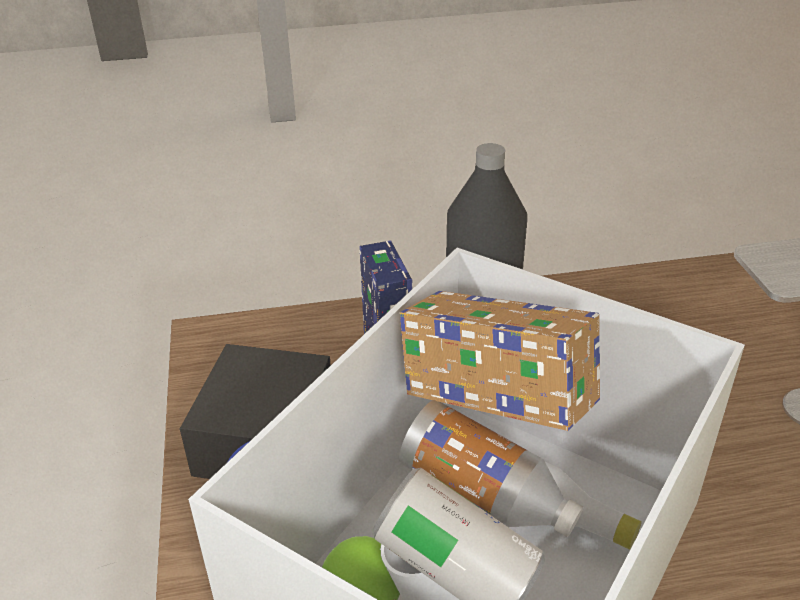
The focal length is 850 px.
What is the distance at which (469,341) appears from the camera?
2.468 feet

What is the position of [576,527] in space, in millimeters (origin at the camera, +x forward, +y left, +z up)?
(874, -182, -234)

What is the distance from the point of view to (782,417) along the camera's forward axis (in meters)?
0.999

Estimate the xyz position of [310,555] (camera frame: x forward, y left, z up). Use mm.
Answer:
(828, 87, -249)

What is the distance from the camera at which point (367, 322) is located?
3.334 ft

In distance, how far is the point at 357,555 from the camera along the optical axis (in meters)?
0.738

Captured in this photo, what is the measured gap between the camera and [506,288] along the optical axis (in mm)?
883

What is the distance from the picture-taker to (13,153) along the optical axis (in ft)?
9.570

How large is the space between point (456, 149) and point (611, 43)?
120.6cm

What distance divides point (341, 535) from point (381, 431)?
0.373 ft

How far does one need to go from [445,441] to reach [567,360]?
13.7 centimetres

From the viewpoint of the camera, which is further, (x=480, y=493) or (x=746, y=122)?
(x=746, y=122)

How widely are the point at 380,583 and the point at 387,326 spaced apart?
0.232 metres

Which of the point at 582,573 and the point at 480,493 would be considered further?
the point at 582,573

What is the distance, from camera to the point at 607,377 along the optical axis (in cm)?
87.0

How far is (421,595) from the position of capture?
2.293 ft

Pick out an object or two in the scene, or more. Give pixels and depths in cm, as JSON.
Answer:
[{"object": "can", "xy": [456, 542], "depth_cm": 63.0}]

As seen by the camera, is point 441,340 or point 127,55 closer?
point 441,340
